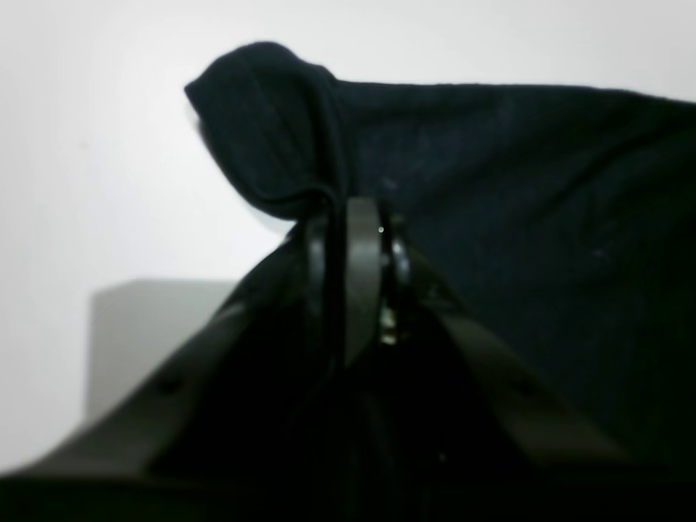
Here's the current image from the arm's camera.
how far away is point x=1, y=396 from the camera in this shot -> 3.9 inches
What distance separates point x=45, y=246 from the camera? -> 4.2 inches
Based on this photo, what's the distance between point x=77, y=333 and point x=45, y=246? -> 1.0 inches
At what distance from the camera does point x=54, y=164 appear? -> 4.3 inches
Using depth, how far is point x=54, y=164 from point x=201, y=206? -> 1.6 inches
